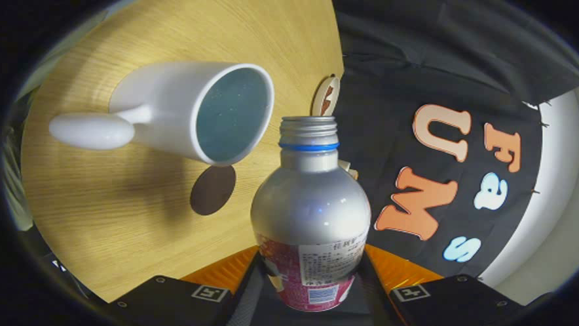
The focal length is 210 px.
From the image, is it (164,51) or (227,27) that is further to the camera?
(227,27)

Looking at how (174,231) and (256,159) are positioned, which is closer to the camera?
(174,231)

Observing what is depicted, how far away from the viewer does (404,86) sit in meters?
0.88

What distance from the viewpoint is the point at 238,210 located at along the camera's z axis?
42.6cm

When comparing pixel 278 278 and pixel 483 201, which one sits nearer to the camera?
pixel 278 278

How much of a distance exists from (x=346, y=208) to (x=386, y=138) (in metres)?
0.90

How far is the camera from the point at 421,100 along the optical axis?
84.4 centimetres

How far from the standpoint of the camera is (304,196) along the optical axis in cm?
9.7

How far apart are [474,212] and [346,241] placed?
1.05 meters

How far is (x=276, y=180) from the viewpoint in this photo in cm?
10.7

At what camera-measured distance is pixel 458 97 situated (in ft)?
2.54

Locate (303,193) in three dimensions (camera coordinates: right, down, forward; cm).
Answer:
(0.6, 1.6, 9.7)

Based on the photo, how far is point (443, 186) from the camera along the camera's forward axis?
76.4cm

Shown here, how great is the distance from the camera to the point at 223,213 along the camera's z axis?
375mm

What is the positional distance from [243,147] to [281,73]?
1.056 ft

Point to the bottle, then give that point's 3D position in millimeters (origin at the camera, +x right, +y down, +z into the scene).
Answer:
(310, 215), at (9, 27, 93)

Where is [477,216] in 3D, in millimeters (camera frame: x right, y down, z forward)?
(897, 293, 669)

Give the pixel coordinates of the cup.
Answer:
(202, 109)

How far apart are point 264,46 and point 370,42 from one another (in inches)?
31.93
